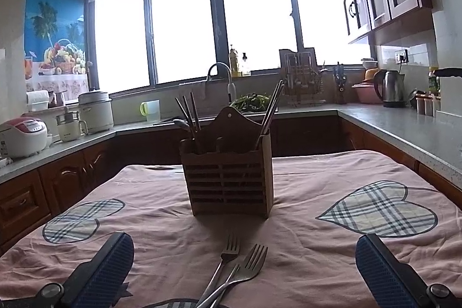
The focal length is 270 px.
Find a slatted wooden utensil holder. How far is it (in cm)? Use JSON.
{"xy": [228, 176], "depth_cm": 44.8}
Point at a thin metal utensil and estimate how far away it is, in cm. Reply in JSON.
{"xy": [243, 272], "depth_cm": 30.6}
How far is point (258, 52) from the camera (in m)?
2.155
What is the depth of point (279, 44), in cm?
211.8
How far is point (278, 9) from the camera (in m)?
2.051
